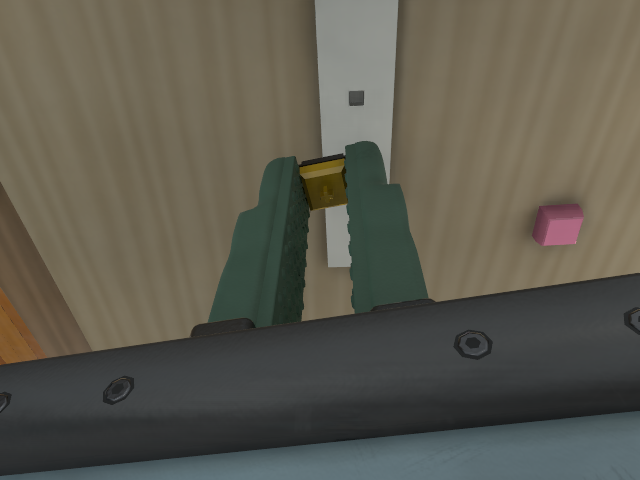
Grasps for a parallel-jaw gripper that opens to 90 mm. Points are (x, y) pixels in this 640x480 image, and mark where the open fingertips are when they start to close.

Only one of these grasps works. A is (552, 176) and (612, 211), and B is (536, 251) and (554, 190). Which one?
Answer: B

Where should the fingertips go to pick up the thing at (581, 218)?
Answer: [[513, 223], [597, 220]]

